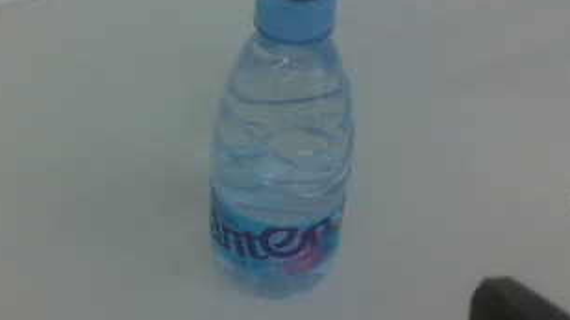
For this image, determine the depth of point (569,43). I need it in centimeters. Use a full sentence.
Measured from the camera, point (569,43) is 59.3 centimeters away.
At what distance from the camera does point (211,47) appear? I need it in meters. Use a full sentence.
The distance from the camera to point (211,47) is 0.588 meters.
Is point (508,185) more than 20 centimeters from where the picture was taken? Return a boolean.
true
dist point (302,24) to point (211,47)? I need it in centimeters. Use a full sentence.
The actual distance between point (302,24) and point (211,47) is close to 26.7 centimeters.
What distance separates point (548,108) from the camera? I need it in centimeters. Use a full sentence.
In this image, the depth of point (548,108) is roughly 54.3 centimeters.
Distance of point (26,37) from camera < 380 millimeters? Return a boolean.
false
